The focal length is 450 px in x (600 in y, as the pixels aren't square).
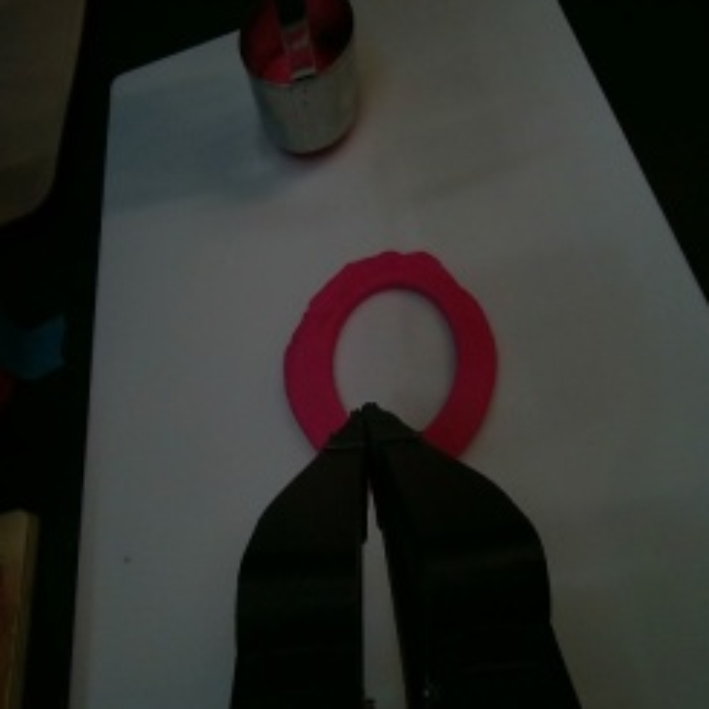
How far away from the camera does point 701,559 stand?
6.31 inches

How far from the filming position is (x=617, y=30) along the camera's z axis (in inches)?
10.02

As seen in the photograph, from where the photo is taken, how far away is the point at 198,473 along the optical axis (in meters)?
0.20

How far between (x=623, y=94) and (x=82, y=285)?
305 millimetres

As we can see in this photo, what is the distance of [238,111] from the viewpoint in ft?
0.92

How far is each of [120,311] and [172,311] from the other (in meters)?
0.03

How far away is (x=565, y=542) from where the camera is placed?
16.9 cm

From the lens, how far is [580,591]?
16.3cm

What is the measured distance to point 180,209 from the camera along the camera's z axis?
260 mm

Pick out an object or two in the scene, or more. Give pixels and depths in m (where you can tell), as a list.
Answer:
- red dough ring (400, 354)
- white cutting board (562, 247): 0.213 m
- metal cutter (305, 79): 0.227 m

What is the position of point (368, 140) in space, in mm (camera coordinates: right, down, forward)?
(8, -90, 254)

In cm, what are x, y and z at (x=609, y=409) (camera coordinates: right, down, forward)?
(10.5, 1.7, 18.4)

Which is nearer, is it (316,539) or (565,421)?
(316,539)

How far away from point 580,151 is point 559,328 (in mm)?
80

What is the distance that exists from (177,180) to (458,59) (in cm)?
17.4

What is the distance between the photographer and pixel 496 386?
19.5 cm

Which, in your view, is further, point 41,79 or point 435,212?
point 41,79

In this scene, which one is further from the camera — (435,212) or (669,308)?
(435,212)
